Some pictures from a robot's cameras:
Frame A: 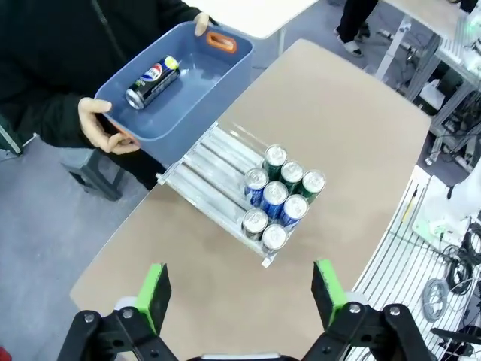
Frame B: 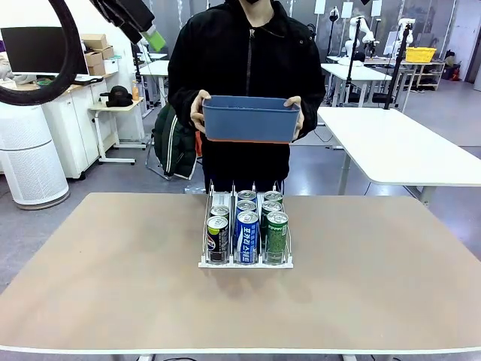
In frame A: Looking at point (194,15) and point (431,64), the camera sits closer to point (194,15).
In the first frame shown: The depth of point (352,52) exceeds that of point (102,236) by 0.54 meters.
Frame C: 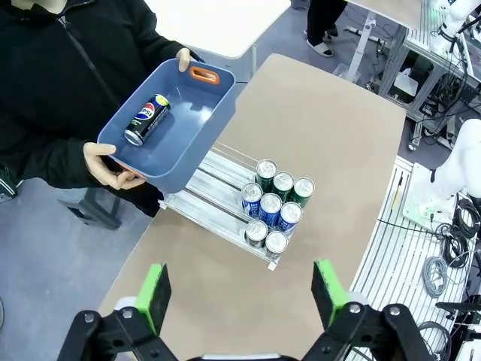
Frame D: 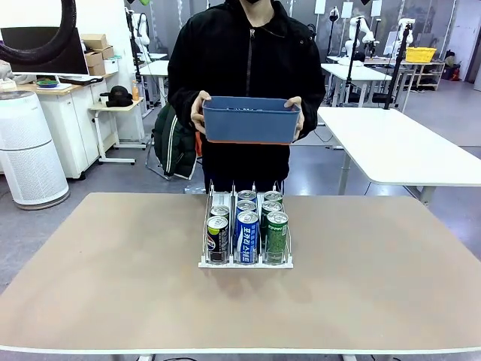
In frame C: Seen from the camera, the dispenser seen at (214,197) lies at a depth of 0.79 meters.
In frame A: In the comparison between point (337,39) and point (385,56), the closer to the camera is point (385,56).
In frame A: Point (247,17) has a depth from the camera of 1.01 meters.
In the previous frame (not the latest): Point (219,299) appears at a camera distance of 0.68 meters.
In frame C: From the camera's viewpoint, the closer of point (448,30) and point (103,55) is point (103,55).
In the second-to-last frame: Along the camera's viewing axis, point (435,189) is 0.77 meters out.
